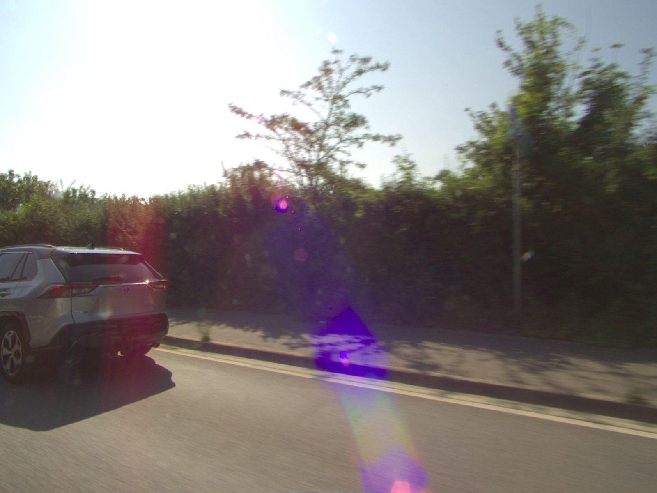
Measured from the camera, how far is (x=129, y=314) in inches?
172

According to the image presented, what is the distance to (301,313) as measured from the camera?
844cm

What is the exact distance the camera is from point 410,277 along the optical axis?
26.5 feet

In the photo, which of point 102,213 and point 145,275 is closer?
point 145,275

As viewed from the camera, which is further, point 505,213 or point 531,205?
point 505,213

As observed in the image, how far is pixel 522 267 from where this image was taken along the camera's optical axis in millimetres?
7119

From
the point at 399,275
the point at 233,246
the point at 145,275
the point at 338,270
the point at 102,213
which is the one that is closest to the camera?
the point at 145,275

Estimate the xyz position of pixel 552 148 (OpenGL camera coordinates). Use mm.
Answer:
(4223, 1776, -7892)

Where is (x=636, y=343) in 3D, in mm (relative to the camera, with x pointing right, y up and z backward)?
(4306, -1310, -5868)

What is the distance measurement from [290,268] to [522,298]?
4865 mm

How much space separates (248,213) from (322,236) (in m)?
1.96

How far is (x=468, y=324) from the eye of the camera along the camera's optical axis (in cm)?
720

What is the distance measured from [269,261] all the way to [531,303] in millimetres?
5569

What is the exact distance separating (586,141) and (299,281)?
20.9 feet

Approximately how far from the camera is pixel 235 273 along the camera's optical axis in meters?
10.1

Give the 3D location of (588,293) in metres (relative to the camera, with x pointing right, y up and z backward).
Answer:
(4.43, -0.77, -7.14)

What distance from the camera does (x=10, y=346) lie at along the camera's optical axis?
4692 mm

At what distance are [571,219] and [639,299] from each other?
1.52 meters

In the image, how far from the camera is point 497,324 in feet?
23.0

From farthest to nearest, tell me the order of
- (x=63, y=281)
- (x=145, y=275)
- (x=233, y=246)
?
1. (x=233, y=246)
2. (x=145, y=275)
3. (x=63, y=281)

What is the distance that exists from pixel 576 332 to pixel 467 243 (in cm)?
224

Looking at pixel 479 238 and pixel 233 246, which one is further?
pixel 233 246

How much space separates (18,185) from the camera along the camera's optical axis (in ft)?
77.1
